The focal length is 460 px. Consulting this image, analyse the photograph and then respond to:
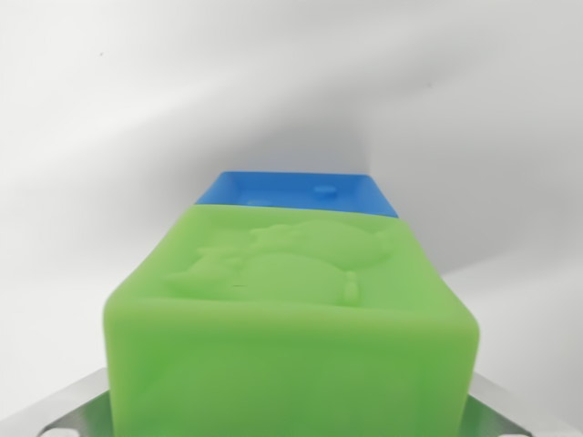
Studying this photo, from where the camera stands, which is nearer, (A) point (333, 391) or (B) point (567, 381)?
(A) point (333, 391)

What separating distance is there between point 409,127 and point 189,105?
7.7cm

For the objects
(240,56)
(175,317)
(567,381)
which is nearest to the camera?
(175,317)

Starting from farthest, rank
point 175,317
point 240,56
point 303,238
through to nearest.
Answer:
point 240,56 → point 303,238 → point 175,317

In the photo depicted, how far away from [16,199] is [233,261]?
0.129 meters

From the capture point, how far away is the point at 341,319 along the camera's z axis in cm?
7.0

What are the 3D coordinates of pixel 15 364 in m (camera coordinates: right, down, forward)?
(-0.118, 0.060, 0.193)

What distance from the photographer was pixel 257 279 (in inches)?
3.06

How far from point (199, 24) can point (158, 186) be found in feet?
0.189

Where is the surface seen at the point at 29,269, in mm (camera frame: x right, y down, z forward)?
(-104, 19, 179)

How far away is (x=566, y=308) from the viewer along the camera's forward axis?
0.596 ft

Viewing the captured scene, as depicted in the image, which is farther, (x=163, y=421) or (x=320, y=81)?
(x=320, y=81)

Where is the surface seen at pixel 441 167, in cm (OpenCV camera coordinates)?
(5.1, -1.9, 16.5)

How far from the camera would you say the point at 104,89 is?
158 millimetres

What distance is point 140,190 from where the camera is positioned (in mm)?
169

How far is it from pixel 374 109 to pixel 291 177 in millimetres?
37

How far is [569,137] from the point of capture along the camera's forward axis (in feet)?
0.529

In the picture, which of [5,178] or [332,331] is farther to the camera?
[5,178]

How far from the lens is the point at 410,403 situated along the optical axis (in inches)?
2.94

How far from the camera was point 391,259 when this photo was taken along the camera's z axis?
3.56 inches

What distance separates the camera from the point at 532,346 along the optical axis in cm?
18.7

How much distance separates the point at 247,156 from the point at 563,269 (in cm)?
12.6

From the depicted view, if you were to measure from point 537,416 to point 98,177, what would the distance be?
0.498ft
